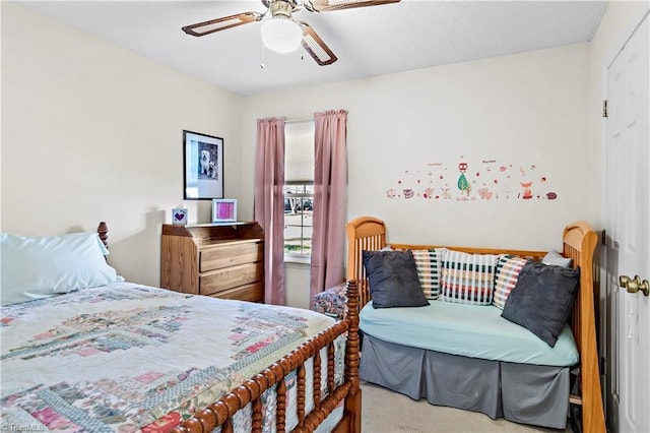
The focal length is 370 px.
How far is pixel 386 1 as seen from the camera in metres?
1.67

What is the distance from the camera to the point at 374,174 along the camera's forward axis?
349 cm

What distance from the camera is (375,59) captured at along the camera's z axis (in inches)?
120

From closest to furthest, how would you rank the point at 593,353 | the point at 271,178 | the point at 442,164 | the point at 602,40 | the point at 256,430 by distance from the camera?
the point at 256,430 → the point at 593,353 → the point at 602,40 → the point at 442,164 → the point at 271,178

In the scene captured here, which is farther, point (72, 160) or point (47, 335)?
point (72, 160)

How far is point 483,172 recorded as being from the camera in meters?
3.04

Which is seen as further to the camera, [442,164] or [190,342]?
[442,164]

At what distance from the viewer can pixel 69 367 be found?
45.6 inches

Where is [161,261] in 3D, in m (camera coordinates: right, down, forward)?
(-1.45, 0.40, 3.25)

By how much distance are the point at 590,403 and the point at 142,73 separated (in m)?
3.80

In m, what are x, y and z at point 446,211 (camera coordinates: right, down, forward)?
(1.06, -0.04, 3.19)

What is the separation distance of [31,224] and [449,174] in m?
3.10

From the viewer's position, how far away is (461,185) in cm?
312

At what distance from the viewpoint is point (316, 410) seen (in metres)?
1.44

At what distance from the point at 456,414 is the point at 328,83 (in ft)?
9.90

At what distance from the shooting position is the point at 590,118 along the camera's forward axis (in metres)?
2.65

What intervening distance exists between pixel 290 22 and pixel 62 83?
71.3 inches

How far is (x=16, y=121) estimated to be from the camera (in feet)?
7.44

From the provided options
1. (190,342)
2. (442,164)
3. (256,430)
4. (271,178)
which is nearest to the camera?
(256,430)

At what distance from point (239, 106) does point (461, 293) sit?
9.99ft

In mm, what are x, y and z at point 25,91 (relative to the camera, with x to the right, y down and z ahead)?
(-1896, -788, 2314)

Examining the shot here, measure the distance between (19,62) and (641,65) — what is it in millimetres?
3356

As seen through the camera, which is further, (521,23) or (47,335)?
(521,23)
